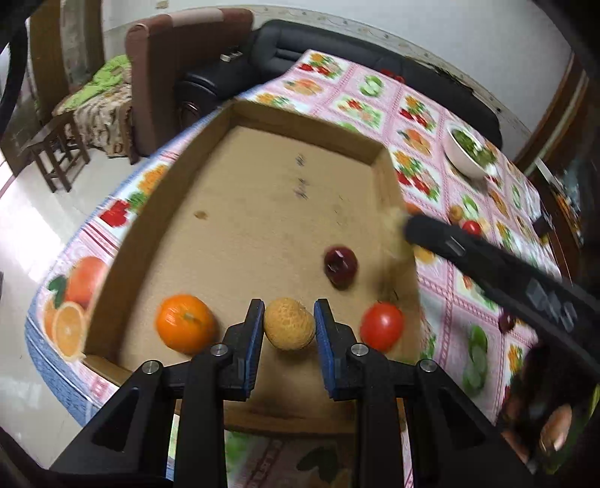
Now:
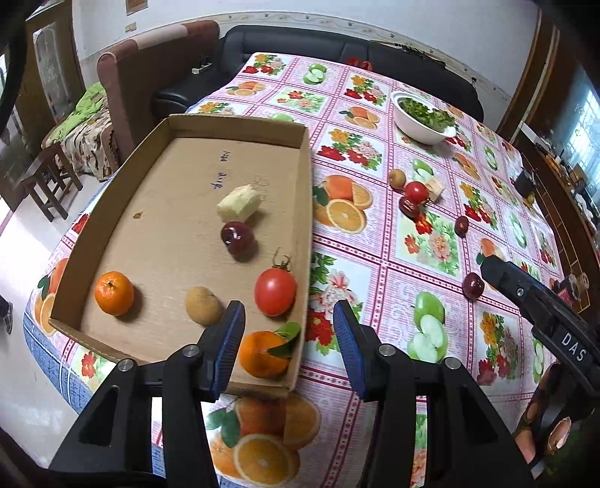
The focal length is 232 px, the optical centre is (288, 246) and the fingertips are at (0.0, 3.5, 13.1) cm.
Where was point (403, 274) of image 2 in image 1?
[461, 308]
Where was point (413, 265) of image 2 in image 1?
[468, 300]
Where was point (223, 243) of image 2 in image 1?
[321, 266]
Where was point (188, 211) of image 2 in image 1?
[269, 220]
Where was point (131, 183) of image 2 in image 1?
[187, 173]
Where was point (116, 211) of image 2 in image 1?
[170, 205]
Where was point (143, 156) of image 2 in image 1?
[203, 140]
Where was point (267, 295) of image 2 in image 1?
[381, 332]
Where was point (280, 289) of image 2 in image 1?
[394, 327]
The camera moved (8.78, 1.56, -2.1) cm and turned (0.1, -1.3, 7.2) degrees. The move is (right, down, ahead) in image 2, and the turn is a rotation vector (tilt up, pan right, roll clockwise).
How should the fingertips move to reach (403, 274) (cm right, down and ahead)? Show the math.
Same point in image 1: (461, 308)
Lens distortion: too large to triangulate
Depth by eye ≈ 21.3 cm
Right of the camera ≈ 11.6 cm
Down from the camera ≈ 2.9 cm
Offset = (right, down, depth) − fingertips = (11.6, 2.9, 21.3) − (0.0, 3.5, 13.1) = (11.6, -0.6, 8.2) cm
Between the fingers? no
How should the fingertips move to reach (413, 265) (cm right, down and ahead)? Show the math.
Same point in image 1: (468, 300)
Lens distortion: too large to triangulate
Depth by eye ≈ 22.0 cm
Right of the camera ≈ 13.3 cm
Down from the camera ≈ 2.0 cm
Offset = (right, down, depth) − fingertips = (13.3, 2.0, 22.0) − (0.0, 3.5, 13.1) = (13.3, -1.5, 8.9) cm
Between the fingers? no
